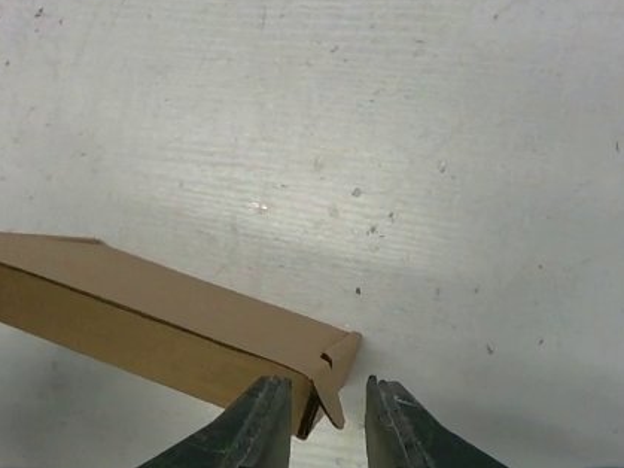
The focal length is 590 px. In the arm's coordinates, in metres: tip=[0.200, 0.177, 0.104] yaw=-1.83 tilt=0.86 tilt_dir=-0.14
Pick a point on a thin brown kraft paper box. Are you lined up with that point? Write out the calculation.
Thin brown kraft paper box: pixel (188, 334)
Spot straight below the gripper: (348, 331)
Gap right in the image ≈ -0.043 m
Gap up in the image ≈ 0.004 m
Image right, in the arm's axes = (cos(yaw), sin(yaw)) = (cos(-1.83), sin(-1.83)) = (-0.256, -0.967)
Image up, in the arm's axes = (-sin(yaw), cos(yaw)) = (0.967, -0.256)
Move = gap right × image right + gap up × image up = -0.043 × (-0.256, -0.967) + 0.004 × (0.967, -0.256) = (0.015, 0.041) m
Goal = tip + move = (0.200, 0.177) + (0.015, 0.041) = (0.215, 0.218) m
Distance to move = √(0.015² + 0.041²) = 0.044 m
Lined up (within 0.02 m)? 0.044 ≥ 0.02, so no
